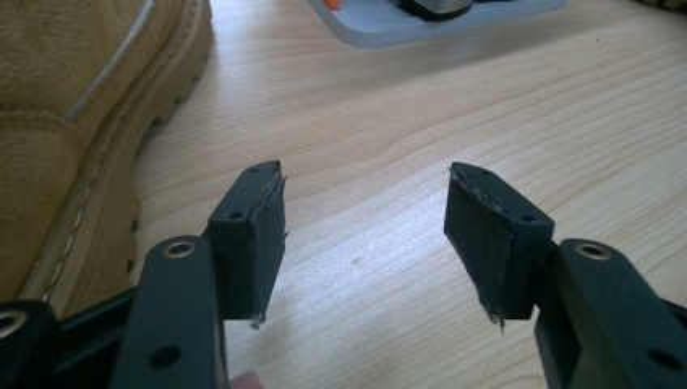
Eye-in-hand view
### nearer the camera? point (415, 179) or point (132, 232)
Point (132, 232).

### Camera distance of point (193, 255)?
About 7.1 centimeters.

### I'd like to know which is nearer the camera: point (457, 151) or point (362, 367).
Point (362, 367).

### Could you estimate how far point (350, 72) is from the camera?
About 22.3 centimeters.

